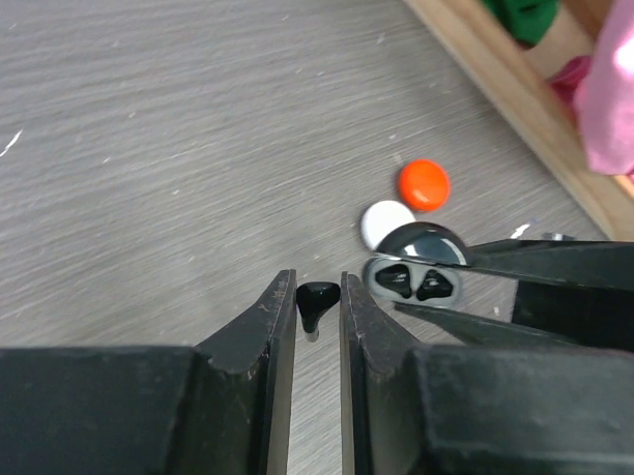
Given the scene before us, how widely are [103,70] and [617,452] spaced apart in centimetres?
37.1

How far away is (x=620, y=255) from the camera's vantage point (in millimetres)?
165

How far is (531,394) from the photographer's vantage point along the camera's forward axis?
3.2 centimetres

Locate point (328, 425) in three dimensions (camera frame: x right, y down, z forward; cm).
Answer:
(0.9, 14.2, 30.5)

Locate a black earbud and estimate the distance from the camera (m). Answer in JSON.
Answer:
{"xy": [318, 299], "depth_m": 0.145}

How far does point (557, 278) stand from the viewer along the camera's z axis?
178 millimetres

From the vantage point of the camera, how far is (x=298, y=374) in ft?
1.01

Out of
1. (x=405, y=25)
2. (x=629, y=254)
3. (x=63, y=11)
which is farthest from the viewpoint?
(x=405, y=25)

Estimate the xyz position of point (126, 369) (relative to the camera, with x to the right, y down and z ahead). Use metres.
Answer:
(-0.016, 0.011, 0.033)

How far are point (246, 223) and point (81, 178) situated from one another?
0.398ft

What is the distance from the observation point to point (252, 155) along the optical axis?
33.8 centimetres

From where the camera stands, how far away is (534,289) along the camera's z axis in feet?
0.73

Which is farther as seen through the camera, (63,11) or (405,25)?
(405,25)

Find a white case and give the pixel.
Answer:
[385, 223]

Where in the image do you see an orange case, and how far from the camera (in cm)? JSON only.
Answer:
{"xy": [423, 184], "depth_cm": 36.4}

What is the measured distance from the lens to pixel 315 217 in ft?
1.12

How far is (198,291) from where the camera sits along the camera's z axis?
11.73 inches

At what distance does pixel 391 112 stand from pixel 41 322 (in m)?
0.34

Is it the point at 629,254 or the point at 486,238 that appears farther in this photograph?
the point at 486,238

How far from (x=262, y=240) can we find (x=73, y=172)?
0.474 feet
